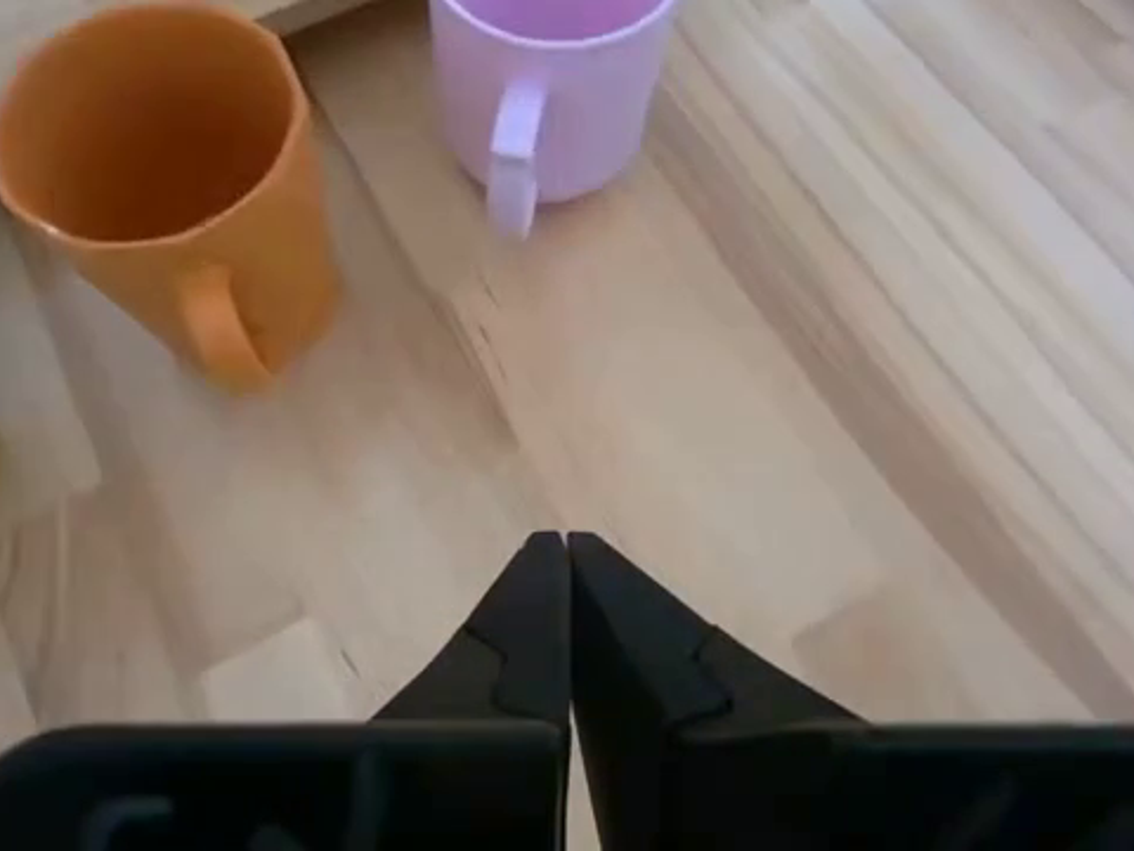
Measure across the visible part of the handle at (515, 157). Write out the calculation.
True span ≈ 4.9 cm
Endpoints: (509, 234), (521, 81)
Apparent span = √((521 - 509)² + (234 - 81)²) = 153 px
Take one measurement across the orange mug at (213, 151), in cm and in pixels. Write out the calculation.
True span ≈ 8.3 cm
Endpoints: (95, 283), (291, 64)
Apparent span = √((291 - 95)² + (283 - 64)²) = 294 px
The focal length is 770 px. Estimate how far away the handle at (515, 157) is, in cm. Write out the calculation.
Depth = focal length × true span / apparent span = 770 × 4.9 / 153 = 24.7 cm
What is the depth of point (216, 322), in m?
0.21
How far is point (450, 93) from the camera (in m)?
0.28
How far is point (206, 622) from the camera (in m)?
0.26
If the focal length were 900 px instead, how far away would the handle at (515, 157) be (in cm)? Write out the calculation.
Depth = focal length × true span / apparent span = 900 × 4.9 / 153 = 28.8 cm
